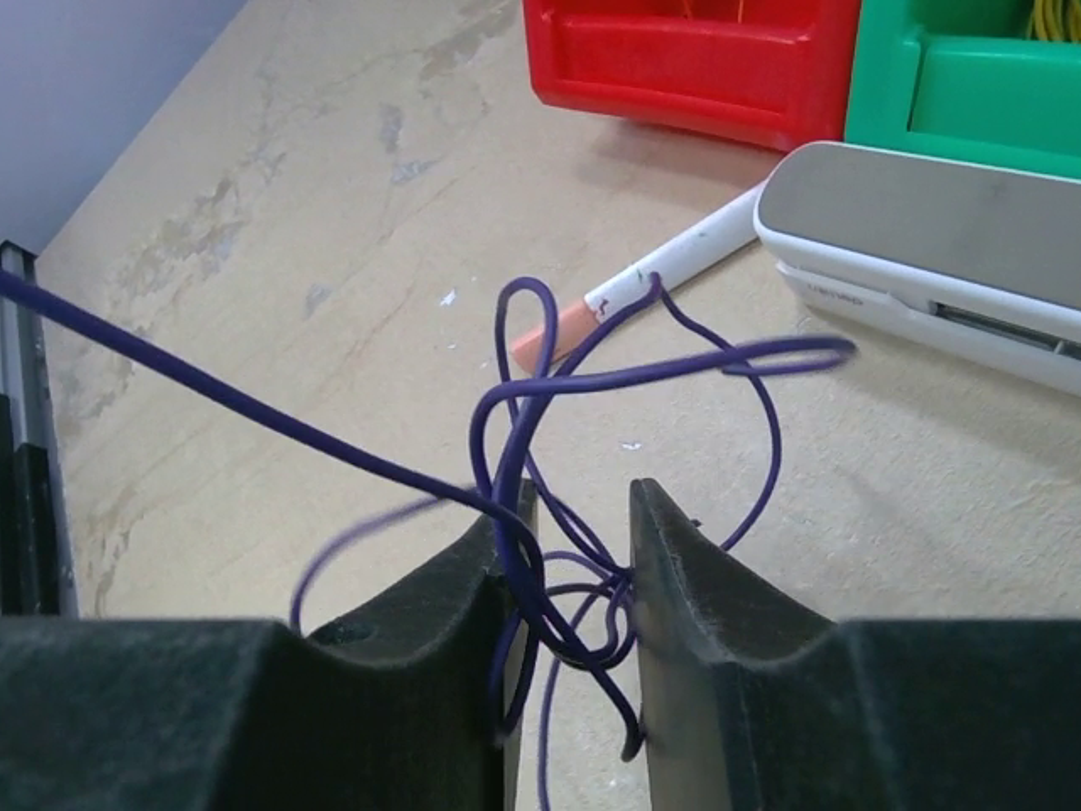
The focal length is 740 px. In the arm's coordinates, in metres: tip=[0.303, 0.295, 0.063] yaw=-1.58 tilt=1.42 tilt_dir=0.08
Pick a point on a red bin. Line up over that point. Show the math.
Red bin: pixel (727, 68)
Going straight down, the gripper lands at: (689, 561)
Offset right in the picture: about 0.039 m
Offset up in the picture: about 0.115 m
Picture right, in the arm's axes = (cos(yaw), sin(yaw)) = (cos(-1.58), sin(-1.58)) = (-0.009, -1.000)
Picture up, in the arm's axes = (-sin(yaw), cos(yaw)) = (1.000, -0.009)
Move = offset right * picture right + offset up * picture up = 0.039 * (-0.009, -1.000) + 0.115 * (1.000, -0.009) = (0.115, -0.040) m
Target = tip + move = (0.303, 0.295) + (0.115, -0.040) = (0.418, 0.255) m
Length of the move = sqrt(0.115^2 + (-0.040)^2) = 0.122 m
Lined up before the move (within 0.02 m)? 0.122 >= 0.02, so no
